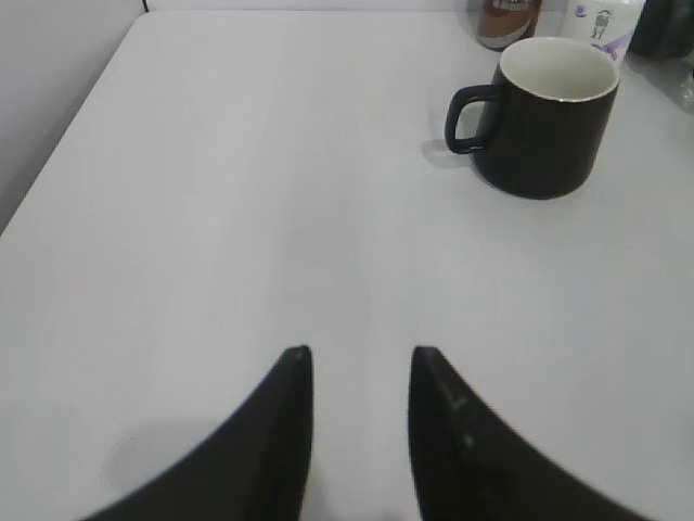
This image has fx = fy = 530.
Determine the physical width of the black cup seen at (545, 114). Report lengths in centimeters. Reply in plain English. The breadth of the black cup seen at (545, 114) is about 10.2 centimeters.
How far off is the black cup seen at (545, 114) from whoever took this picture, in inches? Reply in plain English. The black cup seen at (545, 114) sits 14.0 inches from the camera.
